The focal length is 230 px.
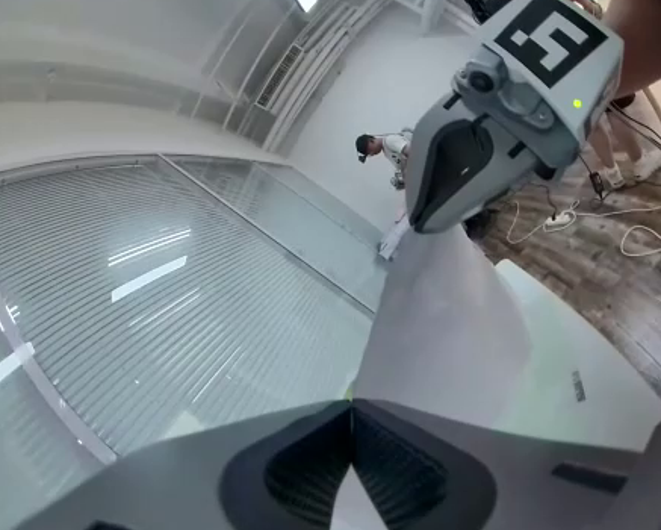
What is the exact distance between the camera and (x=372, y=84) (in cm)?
249.4

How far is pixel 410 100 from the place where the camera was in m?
2.434

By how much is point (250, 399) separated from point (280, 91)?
2.813 meters

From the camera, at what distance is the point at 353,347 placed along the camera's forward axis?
0.827 metres

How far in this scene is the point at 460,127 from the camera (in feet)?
0.506

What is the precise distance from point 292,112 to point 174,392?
2990 millimetres

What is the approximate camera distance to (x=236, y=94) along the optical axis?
214.9cm

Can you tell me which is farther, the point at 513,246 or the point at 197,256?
the point at 513,246

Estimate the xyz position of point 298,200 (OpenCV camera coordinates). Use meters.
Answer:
(-0.259, -0.525, 1.851)

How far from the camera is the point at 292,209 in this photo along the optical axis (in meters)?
1.607

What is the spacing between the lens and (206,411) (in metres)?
0.377

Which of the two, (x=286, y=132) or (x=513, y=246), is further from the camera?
(x=286, y=132)

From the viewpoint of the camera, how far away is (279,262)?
0.989 m

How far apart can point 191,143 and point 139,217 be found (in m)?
1.120

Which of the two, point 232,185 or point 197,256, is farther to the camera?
point 232,185

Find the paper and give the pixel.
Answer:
(445, 336)

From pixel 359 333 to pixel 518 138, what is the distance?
87.9 cm

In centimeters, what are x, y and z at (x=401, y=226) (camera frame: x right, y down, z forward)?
(54.9, -30.9, 173.0)
